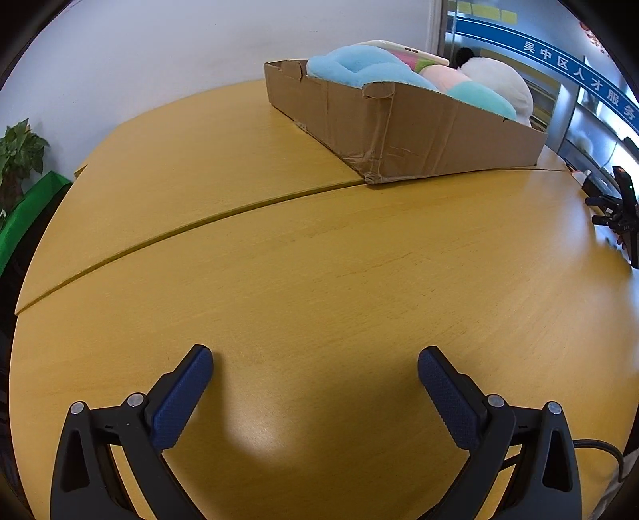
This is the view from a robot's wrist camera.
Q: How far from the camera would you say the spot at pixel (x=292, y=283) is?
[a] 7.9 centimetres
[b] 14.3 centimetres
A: [b] 14.3 centimetres
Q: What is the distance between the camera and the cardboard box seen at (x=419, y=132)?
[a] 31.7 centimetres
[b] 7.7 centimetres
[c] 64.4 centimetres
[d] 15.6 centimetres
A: [d] 15.6 centimetres
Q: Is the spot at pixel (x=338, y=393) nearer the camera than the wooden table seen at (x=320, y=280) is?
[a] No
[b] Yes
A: [b] Yes
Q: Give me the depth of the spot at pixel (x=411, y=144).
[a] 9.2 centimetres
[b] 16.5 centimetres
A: [b] 16.5 centimetres
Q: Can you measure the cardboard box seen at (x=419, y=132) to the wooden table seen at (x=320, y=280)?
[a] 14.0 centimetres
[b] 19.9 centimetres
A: [a] 14.0 centimetres
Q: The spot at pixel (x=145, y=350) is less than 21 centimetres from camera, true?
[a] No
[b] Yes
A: [b] Yes
